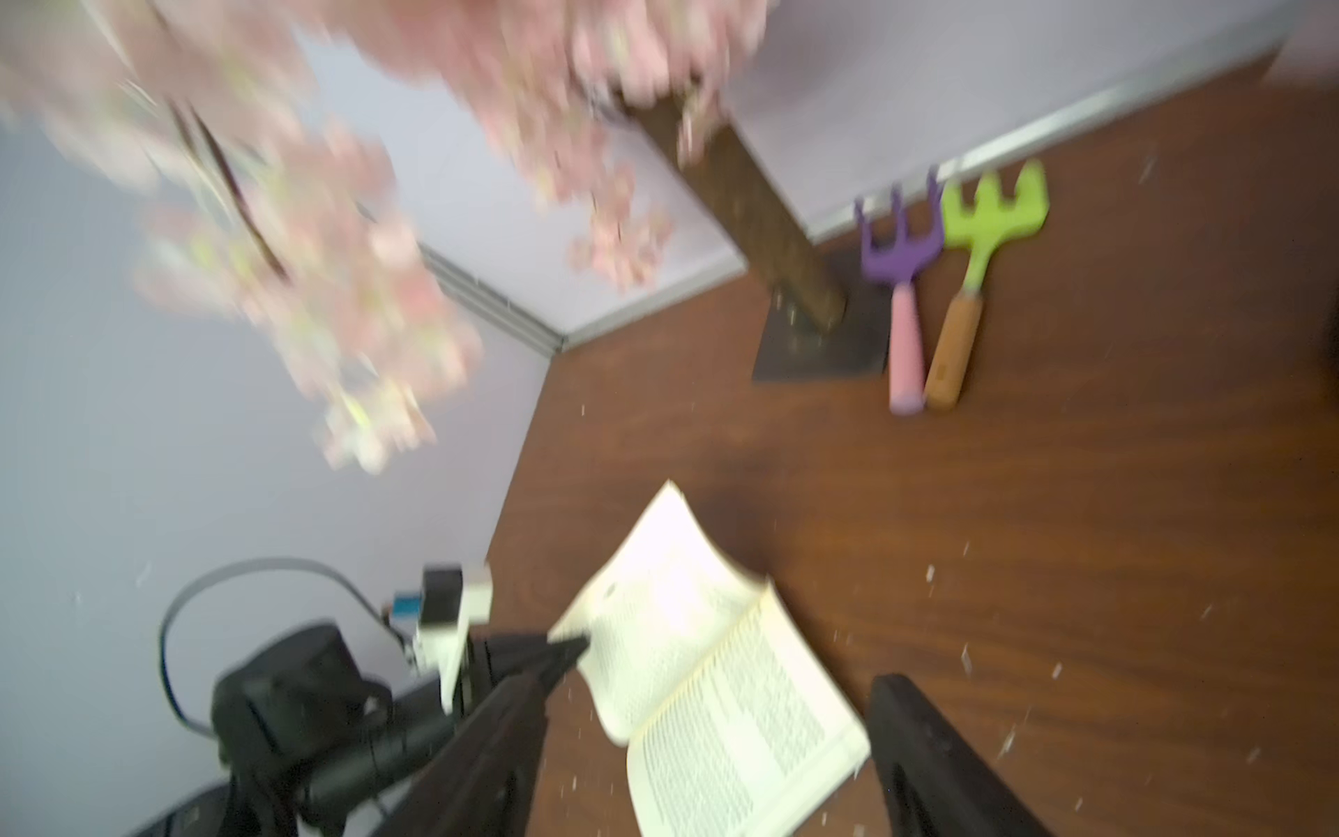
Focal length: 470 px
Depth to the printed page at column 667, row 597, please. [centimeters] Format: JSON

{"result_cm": 40.0}

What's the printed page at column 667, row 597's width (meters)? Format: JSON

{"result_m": 0.114}

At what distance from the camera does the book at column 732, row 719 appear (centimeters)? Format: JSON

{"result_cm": 36.9}

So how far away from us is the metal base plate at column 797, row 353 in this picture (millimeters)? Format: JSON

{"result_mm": 480}

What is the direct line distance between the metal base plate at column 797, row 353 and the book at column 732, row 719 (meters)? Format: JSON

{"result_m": 0.314}

